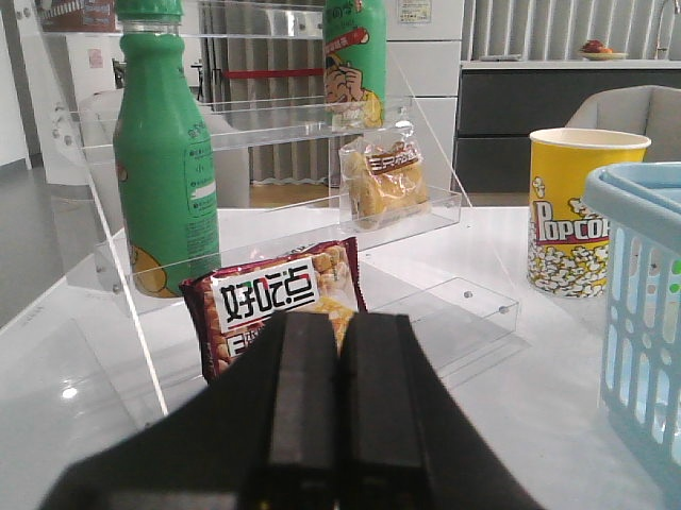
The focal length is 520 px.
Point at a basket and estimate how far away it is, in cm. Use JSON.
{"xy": [636, 196], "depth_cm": 31.6}
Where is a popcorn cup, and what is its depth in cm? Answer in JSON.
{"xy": [568, 234], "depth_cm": 56.9}
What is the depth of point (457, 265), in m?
0.695
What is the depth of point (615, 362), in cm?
38.1
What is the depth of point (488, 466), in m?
0.072
